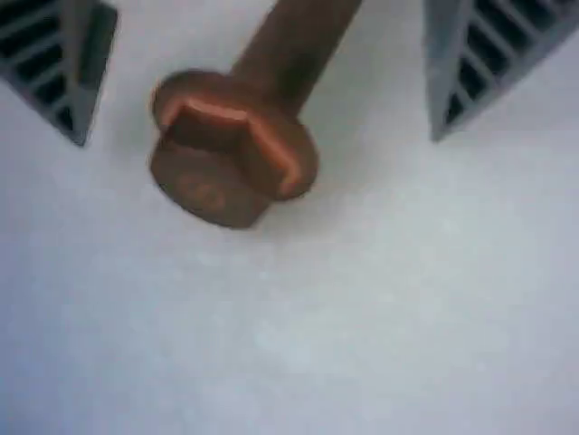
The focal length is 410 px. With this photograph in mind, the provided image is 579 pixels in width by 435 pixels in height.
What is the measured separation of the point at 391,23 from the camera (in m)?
0.12

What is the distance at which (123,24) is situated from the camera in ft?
0.36

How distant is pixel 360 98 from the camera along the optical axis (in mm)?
127

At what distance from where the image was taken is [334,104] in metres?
0.13

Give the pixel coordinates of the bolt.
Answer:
(230, 154)
